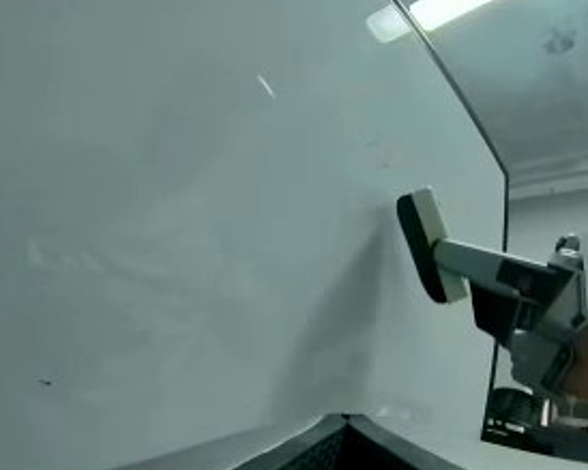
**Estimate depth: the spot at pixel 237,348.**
21.3 cm

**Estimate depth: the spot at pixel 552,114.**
188.4 cm

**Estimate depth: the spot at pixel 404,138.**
37.4 cm

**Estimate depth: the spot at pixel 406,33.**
41.1 cm

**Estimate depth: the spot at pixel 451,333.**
41.6 cm

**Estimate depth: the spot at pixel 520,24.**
144.6 cm

